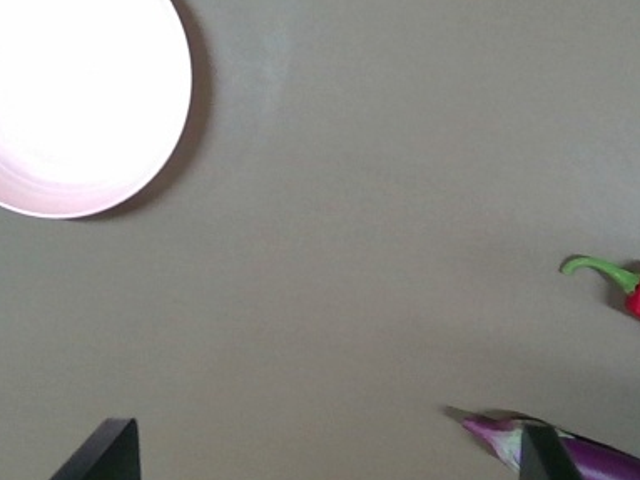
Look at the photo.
1. Of right or left, which half of the picture contains the pink plate seen at (52, 59)?
left
2. To turn away from the pink plate seen at (52, 59), should the wrist camera pan left or right?
right
